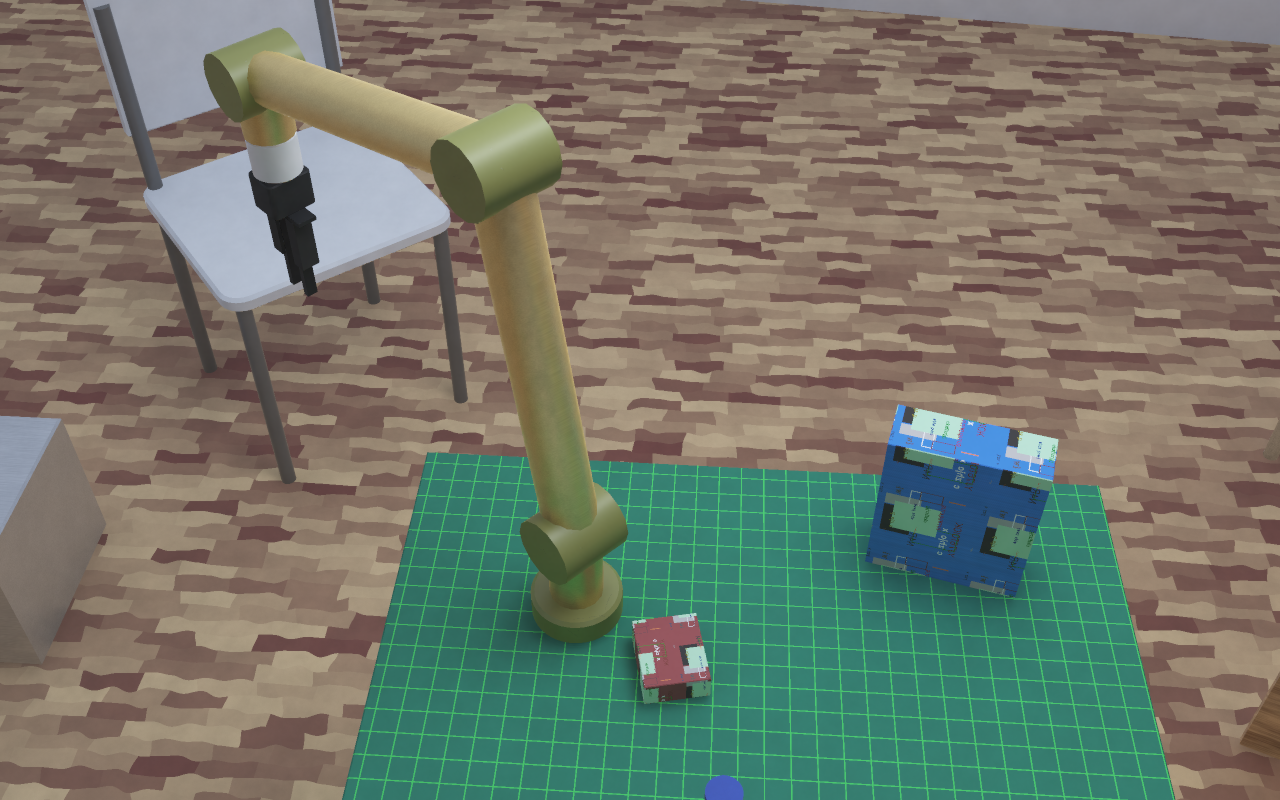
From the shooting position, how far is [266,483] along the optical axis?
254.6cm

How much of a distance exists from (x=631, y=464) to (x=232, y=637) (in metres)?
1.035

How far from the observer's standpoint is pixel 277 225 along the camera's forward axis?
60.74 inches

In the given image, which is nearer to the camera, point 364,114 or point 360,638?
point 364,114

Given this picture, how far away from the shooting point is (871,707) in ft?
4.449

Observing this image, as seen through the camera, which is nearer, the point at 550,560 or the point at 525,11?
the point at 550,560

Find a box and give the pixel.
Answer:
[670, 658]

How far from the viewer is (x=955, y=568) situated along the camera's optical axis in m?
1.452

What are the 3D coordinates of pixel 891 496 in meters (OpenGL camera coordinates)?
(0.266, -0.102, -1.407)

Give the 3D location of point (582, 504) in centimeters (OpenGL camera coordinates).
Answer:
(-5.6, -10.2, -130.5)

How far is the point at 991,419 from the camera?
2.677 m

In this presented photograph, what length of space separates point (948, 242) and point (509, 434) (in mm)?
1158

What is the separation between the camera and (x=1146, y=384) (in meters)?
2.751

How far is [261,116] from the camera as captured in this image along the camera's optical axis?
1.405 metres

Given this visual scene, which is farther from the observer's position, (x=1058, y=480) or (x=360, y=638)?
(x=1058, y=480)

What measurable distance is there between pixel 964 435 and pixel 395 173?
4.736 ft

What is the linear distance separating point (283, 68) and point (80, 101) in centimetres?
250.1

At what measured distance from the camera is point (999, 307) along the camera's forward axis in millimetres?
2925
